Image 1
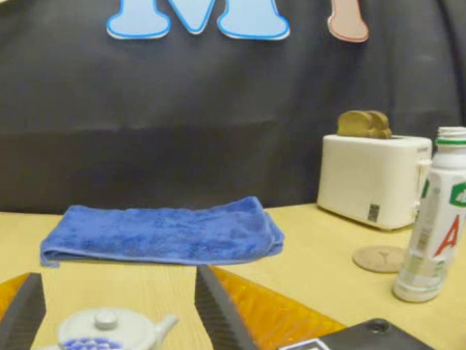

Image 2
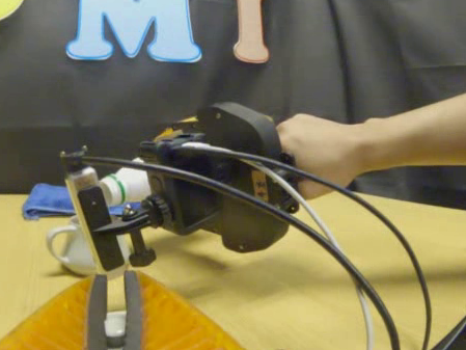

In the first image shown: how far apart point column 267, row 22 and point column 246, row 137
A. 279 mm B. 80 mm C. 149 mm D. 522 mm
A.
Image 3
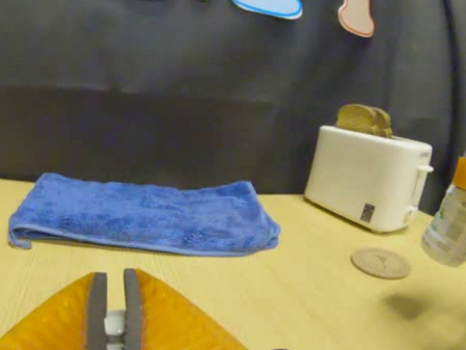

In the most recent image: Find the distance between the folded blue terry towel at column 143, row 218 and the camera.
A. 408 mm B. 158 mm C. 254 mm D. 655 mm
A.
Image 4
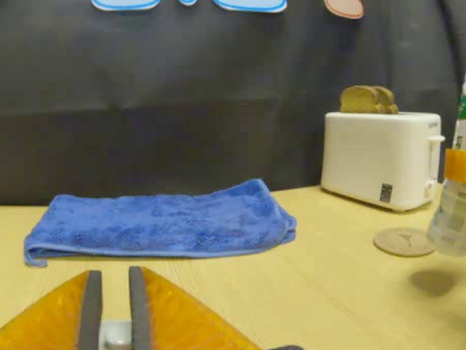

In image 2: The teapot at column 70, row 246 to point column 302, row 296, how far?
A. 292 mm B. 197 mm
A.
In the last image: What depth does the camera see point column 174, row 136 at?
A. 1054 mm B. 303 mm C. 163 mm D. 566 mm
D.
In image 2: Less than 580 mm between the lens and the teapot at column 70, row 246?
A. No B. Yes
B.
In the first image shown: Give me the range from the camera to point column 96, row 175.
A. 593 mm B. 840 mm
A.
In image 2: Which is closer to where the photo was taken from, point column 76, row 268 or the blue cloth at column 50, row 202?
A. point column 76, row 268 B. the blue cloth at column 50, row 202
A.
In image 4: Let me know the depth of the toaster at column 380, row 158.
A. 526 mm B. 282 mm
A.
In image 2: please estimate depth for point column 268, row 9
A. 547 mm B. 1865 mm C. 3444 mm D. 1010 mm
D.
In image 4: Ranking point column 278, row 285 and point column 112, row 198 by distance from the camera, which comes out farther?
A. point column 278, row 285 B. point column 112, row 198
B.
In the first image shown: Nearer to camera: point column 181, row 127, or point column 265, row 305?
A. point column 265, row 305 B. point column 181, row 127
A.
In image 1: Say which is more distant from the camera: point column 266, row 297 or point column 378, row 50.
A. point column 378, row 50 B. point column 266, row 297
A.
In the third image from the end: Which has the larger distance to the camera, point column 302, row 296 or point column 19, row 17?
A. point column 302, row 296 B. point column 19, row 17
B.
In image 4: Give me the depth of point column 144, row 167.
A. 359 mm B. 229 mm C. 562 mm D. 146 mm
C.
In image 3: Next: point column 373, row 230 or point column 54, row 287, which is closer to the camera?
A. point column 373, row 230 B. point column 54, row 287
B.
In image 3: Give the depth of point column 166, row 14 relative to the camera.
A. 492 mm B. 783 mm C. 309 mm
A.
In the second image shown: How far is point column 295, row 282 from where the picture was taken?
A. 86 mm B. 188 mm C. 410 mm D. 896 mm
C.
